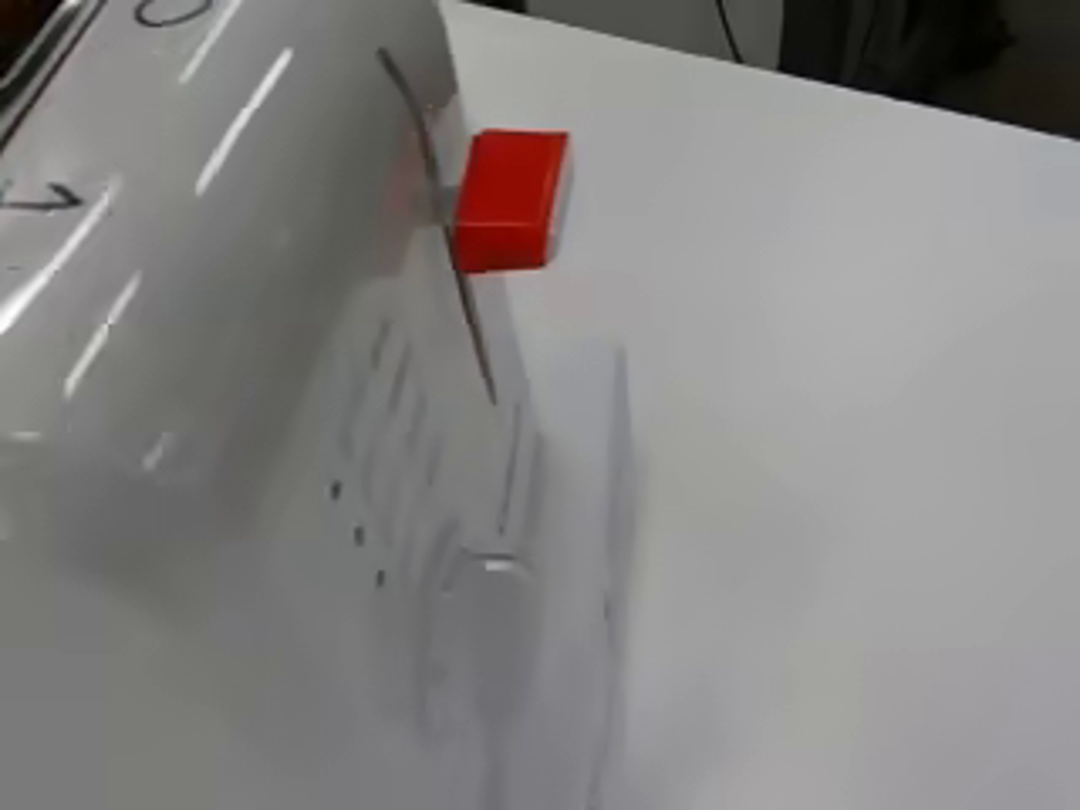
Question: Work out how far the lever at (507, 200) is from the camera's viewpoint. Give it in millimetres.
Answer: 205 mm

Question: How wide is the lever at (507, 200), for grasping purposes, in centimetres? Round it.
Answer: 2 cm

